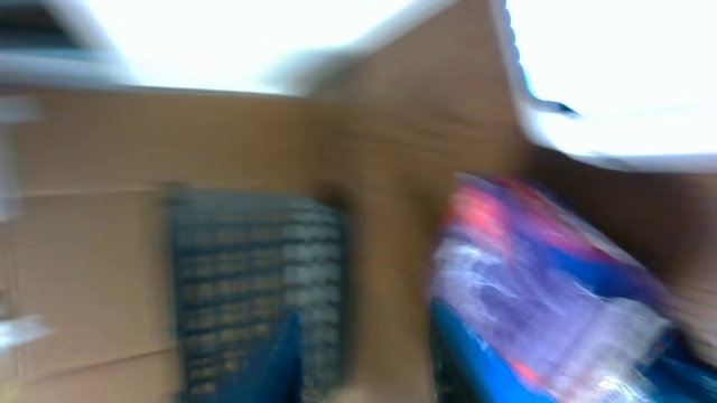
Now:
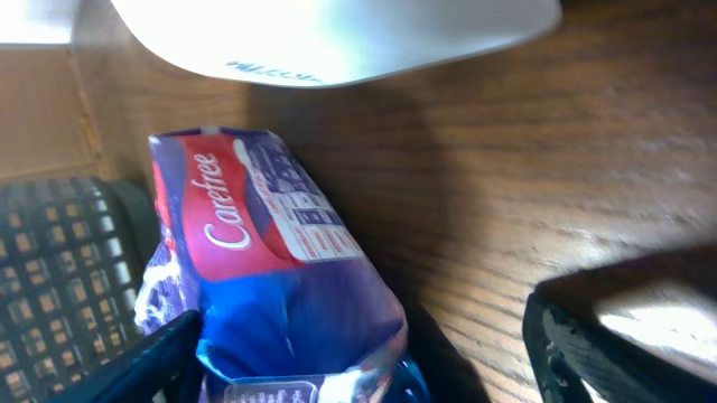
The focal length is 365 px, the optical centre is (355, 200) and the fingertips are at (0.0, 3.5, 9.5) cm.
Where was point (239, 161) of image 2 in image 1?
[549, 202]
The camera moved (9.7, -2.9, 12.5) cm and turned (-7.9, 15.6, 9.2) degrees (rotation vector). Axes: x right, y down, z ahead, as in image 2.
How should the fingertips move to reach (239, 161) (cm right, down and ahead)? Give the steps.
Same point in image 1: (549, 202)
Lens distortion: small
With the camera's turn undone = (549, 202) rotated by (7.9, -15.6, -9.2) degrees = (431, 133)
Shift in x = 431 − 239 = 192 px
Pixels from centre = 431 − 355 = 76 px
Depth = (focal length × move right − pixels from centre × move ahead) ÷ shift = (365 × 9.7 − 76 × 12.5) ÷ 192 = (3540.5 − 950) ÷ 192 = 2590.5 ÷ 192 = 13.5 cm
Right of the camera = (x − centre x) × depth ÷ focal length = (239 − 355) × 13.5 ÷ 365 = -4.3 cm
Down from the camera = (y − centre y) × depth ÷ focal length = (161 − 200) × 13.5 ÷ 365 = -1.4 cm
Offset = (right, down, depth) − fingertips = (-4.3, -1.4, 13.5) − (0.0, 3.5, 9.5) = (-4.3, -4.9, 4.0) cm
Between the fingers? no
